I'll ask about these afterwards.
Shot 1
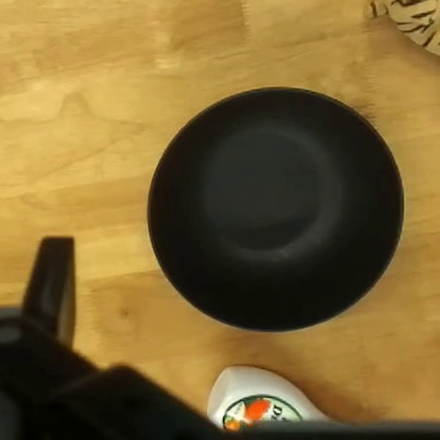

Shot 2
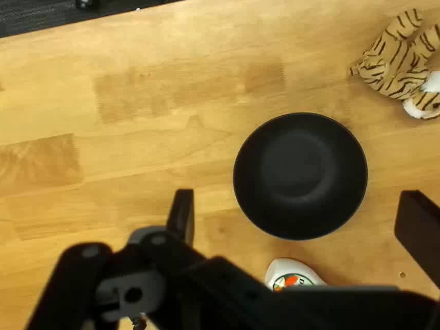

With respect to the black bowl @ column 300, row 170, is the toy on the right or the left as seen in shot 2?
right
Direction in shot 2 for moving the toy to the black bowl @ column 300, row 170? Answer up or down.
down
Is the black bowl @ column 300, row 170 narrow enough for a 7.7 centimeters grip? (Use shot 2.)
No
